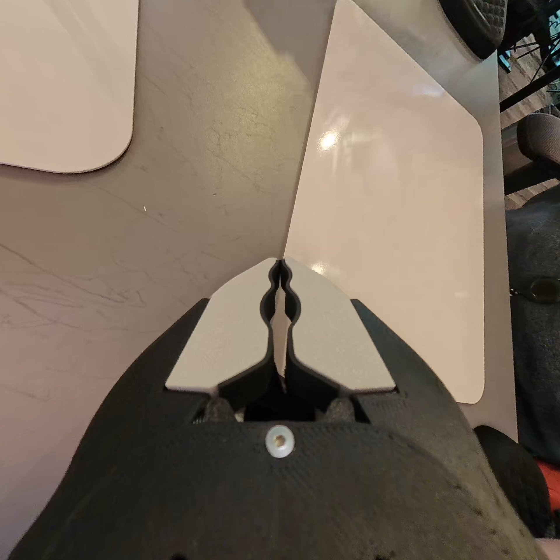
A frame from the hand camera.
Between the table near (181,151) and the point at (259,319), the more distant from the lens is the table near (181,151).
Between the point at (498,341) and the whiteboard near (394,212), the more distant from the lens is the point at (498,341).
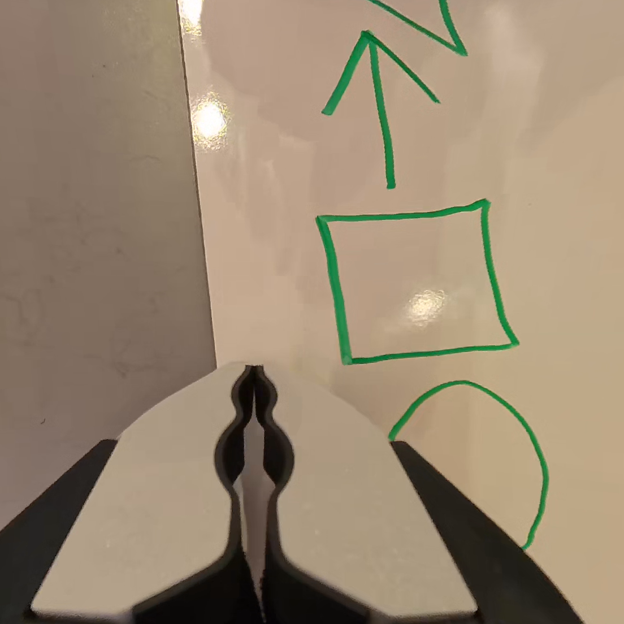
Between the point at (226,9) and the point at (528,25), the more distant from the lens is the point at (528,25).
Between the point at (611,134) and the point at (51,242), the more distant from the lens is the point at (611,134).
